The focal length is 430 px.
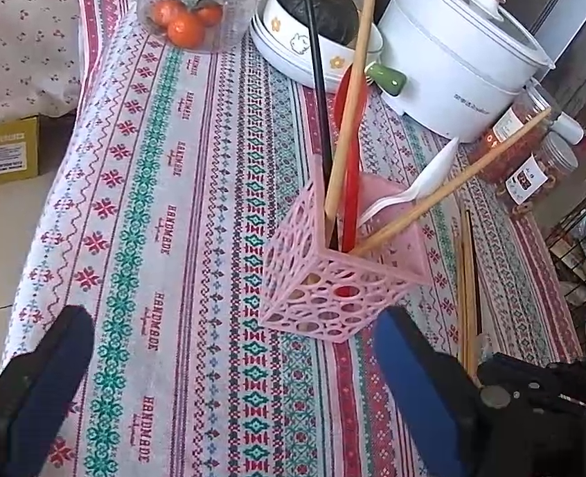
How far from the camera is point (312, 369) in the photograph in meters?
0.29

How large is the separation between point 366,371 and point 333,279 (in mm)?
104

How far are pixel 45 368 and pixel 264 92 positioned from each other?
1.340ft

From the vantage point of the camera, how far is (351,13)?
442mm

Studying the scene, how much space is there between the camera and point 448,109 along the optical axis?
0.50 meters

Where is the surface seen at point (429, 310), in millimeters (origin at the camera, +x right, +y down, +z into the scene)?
(125, 66, 370)

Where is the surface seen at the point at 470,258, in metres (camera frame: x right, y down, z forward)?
(0.192, 0.025, 0.432)

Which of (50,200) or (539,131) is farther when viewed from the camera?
(539,131)

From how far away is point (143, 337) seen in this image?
0.814 ft

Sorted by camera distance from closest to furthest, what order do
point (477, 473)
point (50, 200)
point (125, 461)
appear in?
point (477, 473)
point (125, 461)
point (50, 200)

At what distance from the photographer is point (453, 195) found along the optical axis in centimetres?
49.2

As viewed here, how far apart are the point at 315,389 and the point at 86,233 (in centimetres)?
19.0

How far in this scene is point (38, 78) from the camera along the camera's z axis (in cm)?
51.9

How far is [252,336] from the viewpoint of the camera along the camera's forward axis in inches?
11.19

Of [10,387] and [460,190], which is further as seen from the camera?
[460,190]

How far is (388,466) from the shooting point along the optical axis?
10.54 inches

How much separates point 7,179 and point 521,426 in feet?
2.31

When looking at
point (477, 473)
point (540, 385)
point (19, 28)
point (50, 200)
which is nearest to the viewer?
point (477, 473)

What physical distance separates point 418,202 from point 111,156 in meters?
0.23

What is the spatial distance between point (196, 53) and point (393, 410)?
403 mm

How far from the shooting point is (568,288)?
2.035 feet

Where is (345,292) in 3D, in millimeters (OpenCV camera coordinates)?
(32, 33, 255)

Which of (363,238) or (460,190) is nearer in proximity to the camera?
(363,238)
